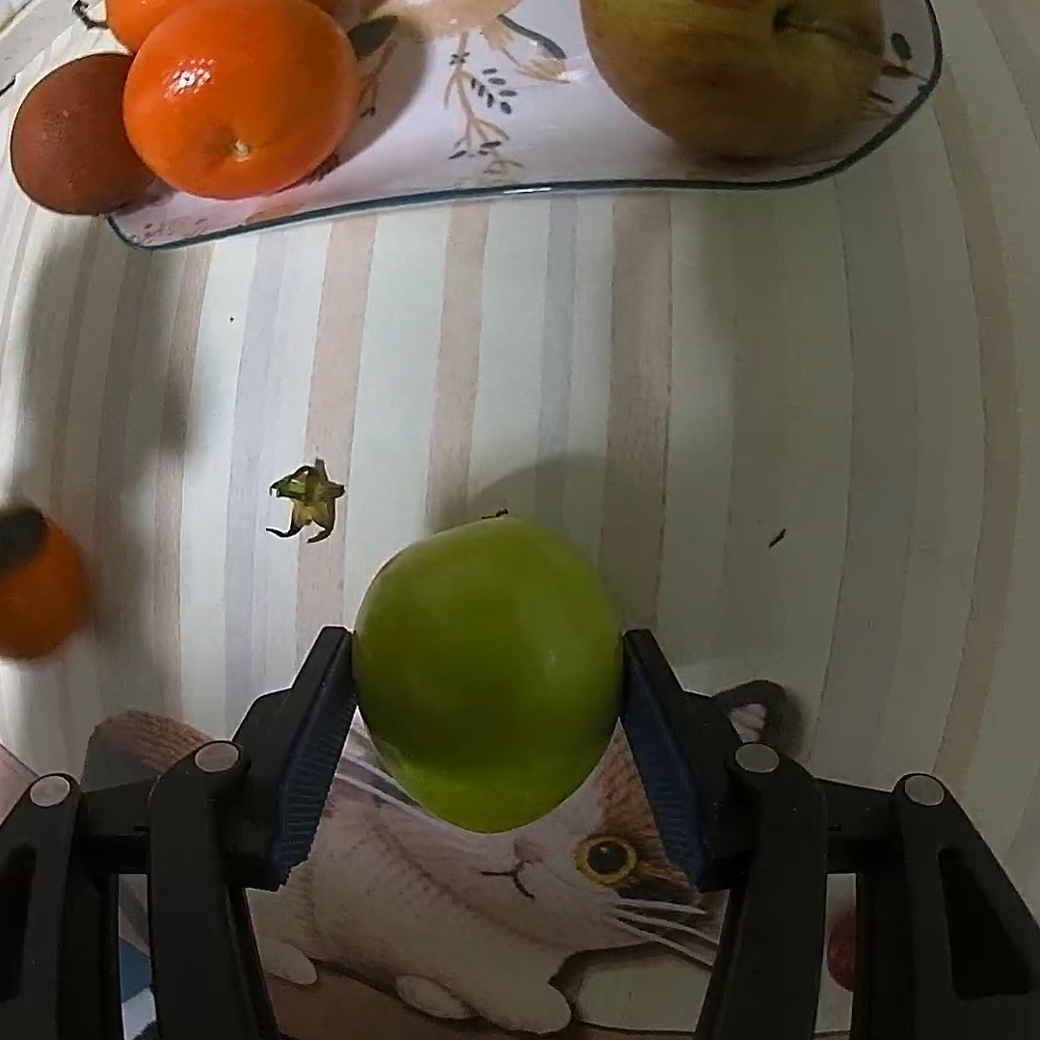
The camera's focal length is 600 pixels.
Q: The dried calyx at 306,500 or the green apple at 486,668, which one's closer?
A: the green apple
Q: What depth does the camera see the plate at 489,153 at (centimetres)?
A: 13.3 centimetres
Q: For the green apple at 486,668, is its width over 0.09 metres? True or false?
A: false
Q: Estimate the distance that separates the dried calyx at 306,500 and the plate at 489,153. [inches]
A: 4.1 inches
